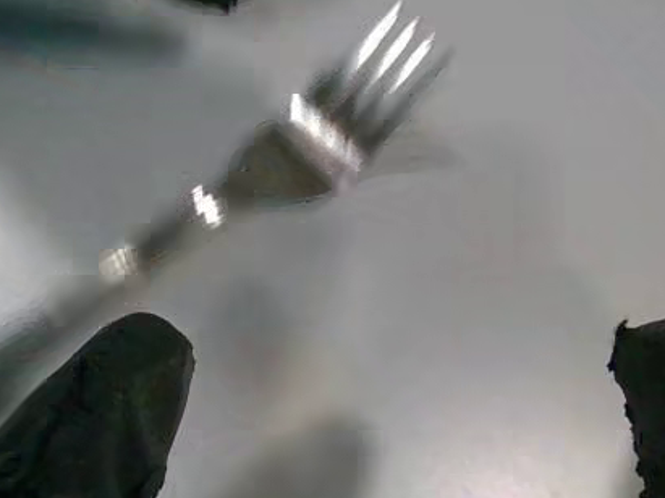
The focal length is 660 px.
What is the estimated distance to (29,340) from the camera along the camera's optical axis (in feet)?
0.467

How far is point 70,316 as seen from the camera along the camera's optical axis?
14.6 centimetres

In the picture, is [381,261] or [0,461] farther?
[381,261]

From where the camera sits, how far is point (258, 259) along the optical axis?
161mm

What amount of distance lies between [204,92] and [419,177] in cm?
6.1

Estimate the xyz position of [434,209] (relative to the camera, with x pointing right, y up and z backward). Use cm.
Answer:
(2.8, 1.0, -17.8)

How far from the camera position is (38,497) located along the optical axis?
2.39 inches

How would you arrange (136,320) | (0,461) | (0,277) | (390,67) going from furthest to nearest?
(390,67) → (0,277) → (136,320) → (0,461)

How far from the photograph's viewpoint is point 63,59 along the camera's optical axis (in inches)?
6.77

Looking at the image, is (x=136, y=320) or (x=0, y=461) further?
(x=136, y=320)

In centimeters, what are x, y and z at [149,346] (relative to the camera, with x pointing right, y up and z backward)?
(-2.5, -1.3, -8.8)

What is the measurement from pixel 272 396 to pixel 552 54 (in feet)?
0.475

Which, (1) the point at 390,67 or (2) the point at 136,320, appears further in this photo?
(1) the point at 390,67

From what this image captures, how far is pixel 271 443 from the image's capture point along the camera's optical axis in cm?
14.3

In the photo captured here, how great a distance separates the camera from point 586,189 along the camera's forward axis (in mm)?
194

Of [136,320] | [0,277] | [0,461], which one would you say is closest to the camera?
[0,461]

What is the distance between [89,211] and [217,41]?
0.198 feet

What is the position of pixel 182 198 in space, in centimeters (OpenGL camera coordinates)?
(-3.7, 1.2, -16.3)

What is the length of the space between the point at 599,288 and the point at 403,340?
0.201ft

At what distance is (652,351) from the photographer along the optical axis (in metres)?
0.088

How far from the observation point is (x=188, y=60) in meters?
0.179

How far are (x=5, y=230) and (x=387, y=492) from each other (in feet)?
0.340
